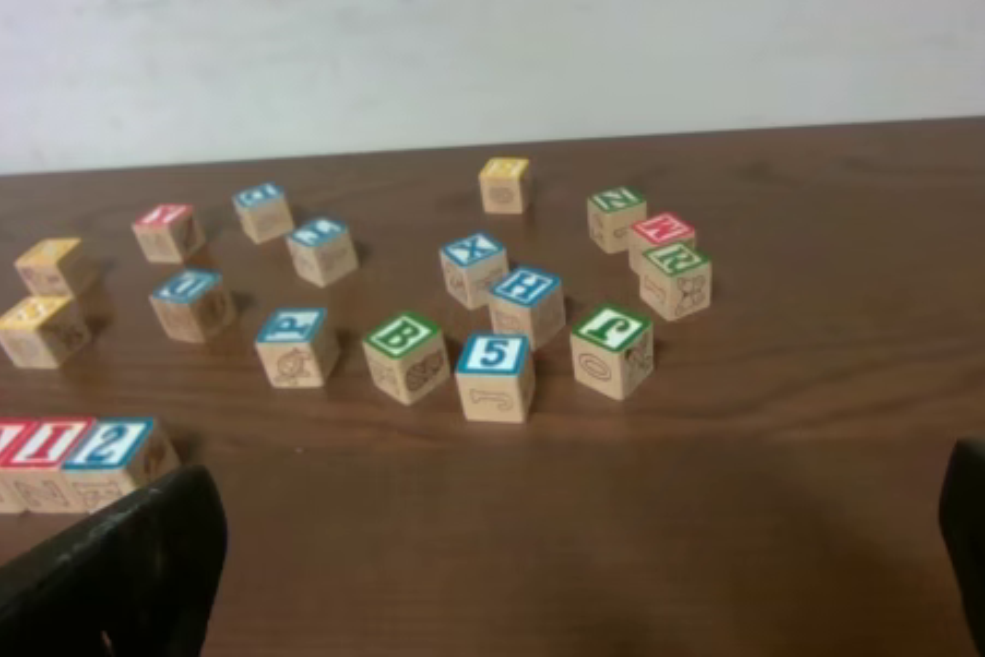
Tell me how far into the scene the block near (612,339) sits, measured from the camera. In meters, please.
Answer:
It's about 0.338 m away.
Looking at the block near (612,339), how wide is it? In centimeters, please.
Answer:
Best guess: 3.8 cm.
